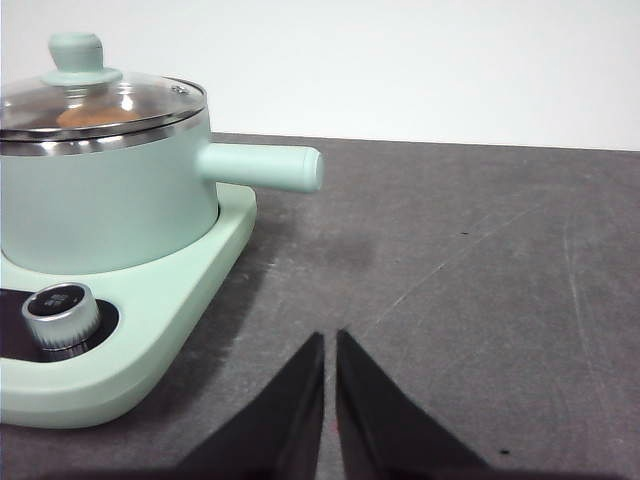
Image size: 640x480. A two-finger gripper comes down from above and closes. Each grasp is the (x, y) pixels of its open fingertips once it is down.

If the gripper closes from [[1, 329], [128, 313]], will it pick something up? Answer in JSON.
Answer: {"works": true}

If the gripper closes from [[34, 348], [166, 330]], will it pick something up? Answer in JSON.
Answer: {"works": false, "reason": "slips"}

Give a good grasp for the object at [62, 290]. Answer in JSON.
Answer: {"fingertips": [[5, 343], [119, 304]]}

